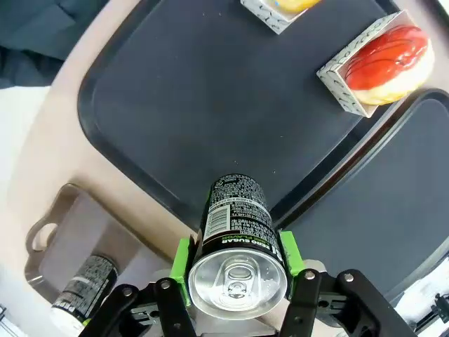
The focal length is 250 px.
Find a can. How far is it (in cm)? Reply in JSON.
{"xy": [235, 225], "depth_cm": 13.4}
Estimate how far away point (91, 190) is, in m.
0.279
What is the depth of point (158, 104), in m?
0.241
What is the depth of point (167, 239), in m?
0.301
